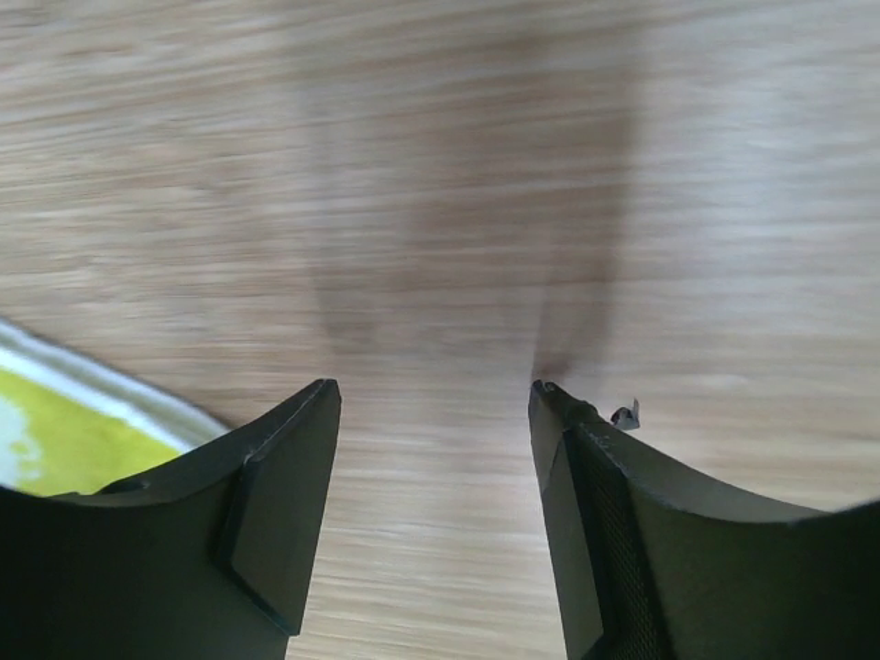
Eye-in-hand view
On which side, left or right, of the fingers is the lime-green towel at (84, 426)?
It's left for the lime-green towel at (84, 426).
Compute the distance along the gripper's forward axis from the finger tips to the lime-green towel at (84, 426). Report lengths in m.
Estimated 0.017 m.
